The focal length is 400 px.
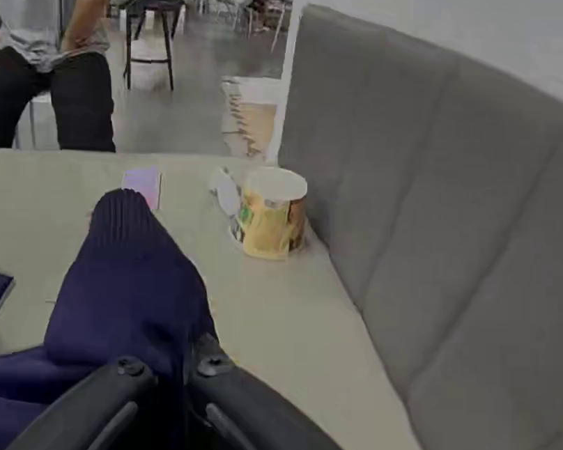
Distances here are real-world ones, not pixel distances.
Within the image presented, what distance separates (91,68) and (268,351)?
1.056 meters

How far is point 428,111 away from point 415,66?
6.2cm

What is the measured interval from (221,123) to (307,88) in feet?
5.868

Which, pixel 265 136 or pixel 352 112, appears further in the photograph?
pixel 265 136

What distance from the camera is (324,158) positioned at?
2.239 ft

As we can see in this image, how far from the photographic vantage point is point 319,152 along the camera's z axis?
2.292ft

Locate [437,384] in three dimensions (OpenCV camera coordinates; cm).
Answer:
(17.7, 17.4, 40.3)

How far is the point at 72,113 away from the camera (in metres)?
1.010

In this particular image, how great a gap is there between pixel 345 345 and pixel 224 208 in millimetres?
338

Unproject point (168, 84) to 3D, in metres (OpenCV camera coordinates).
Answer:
(-0.883, -1.126, 2.945)

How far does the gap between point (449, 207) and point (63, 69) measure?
118.8cm

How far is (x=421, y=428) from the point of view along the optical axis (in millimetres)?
420

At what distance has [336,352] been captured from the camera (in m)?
0.518

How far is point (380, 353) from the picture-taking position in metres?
0.517

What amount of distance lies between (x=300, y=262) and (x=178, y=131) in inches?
71.54

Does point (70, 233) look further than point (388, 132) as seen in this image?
Yes

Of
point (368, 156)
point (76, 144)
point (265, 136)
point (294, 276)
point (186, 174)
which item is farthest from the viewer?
point (265, 136)

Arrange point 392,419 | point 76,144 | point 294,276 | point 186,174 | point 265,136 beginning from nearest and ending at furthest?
point 392,419, point 294,276, point 186,174, point 76,144, point 265,136

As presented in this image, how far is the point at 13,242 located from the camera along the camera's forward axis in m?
0.522

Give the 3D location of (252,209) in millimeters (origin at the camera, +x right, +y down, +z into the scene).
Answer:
(-45, -24, 625)

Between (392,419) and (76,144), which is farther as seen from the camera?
(76,144)

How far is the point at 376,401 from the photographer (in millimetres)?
463

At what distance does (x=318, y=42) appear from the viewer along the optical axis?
688 mm
